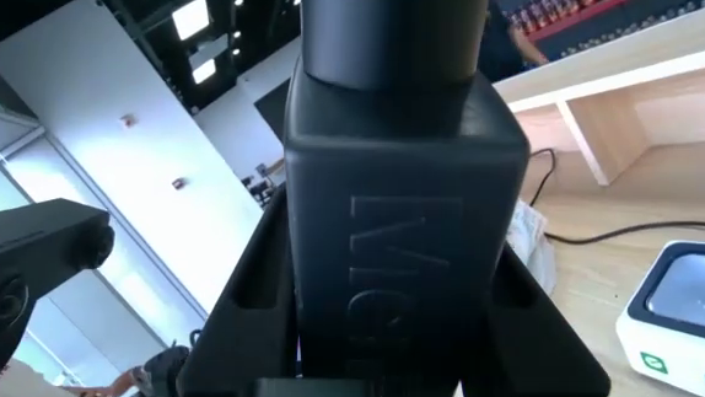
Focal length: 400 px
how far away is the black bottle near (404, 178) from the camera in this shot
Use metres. 0.060 metres.
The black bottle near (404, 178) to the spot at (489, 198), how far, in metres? 0.013 metres.
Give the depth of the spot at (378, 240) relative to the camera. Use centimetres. 6.6 centimetres.
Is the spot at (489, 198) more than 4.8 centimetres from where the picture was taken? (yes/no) Yes.
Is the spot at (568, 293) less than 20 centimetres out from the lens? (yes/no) No.
